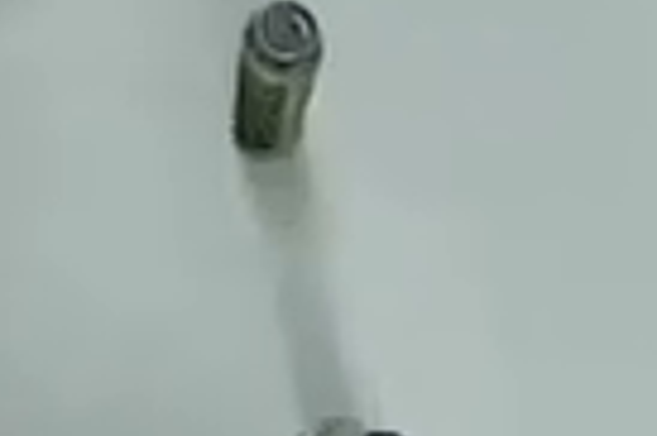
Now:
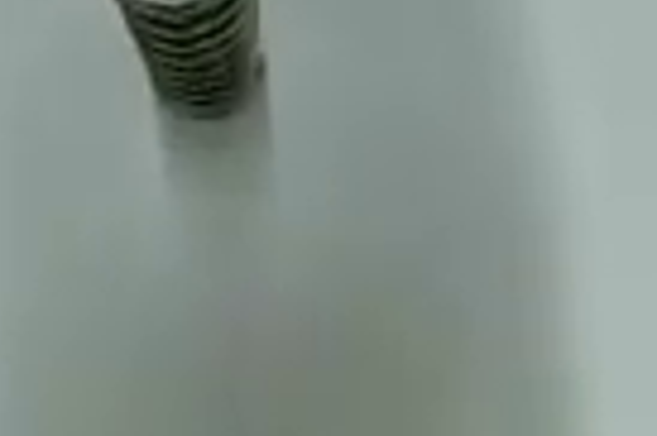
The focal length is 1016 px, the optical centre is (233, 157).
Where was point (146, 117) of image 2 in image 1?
[239, 162]
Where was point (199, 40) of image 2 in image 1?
[297, 102]
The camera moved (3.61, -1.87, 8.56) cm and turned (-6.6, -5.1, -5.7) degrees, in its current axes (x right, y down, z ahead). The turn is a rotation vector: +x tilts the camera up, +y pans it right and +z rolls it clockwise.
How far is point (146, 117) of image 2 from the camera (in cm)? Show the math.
In image 1: (239, 162)
Lens distortion: small
Without the rotation = (239, 162) rotated by (6.6, 5.1, 5.7) degrees = (335, 49)
Shift in x = 335 − 146 = 189 px
Pixels from centre = 335 − 233 = 102 px
Depth = (focal length × move right − pixels from centre × move ahead) / shift = (1016 × 3.61 − 102 × 8.56) / 189 = (3667.76 − 873.12) / 189 = 2794.64 / 189 = 14.8 cm
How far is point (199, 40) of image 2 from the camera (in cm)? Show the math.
In image 1: (297, 102)
Lens distortion: small
Without the rotation = (297, 102) rotated by (6.6, 5.1, 5.7) degrees = (401, -6)
Shift in x = 401 − 199 = 202 px
Pixels from centre = 401 − 233 = 168 px
Depth = (focal length × move right − pixels from centre × move ahead) / shift = (1016 × 3.61 − 168 × 8.56) / 202 = (3667.76 − 1438.08) / 202 = 2229.68 / 202 = 11.0 cm
